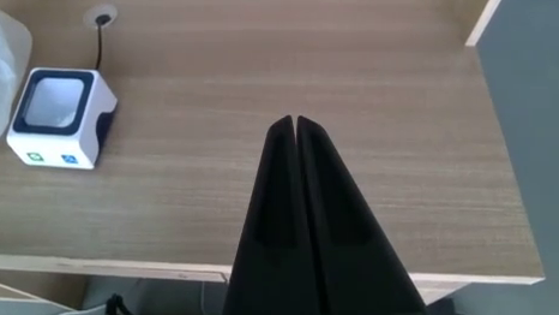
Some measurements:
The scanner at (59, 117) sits 45.4 centimetres from the camera.
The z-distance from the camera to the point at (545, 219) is 122.0 centimetres.
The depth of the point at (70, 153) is 45.6 centimetres.
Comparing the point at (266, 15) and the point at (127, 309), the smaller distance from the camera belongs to the point at (266, 15).
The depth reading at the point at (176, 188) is 47.0 centimetres.
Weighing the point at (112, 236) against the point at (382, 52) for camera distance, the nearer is the point at (112, 236).
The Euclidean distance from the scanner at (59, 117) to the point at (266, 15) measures 34.6 centimetres.
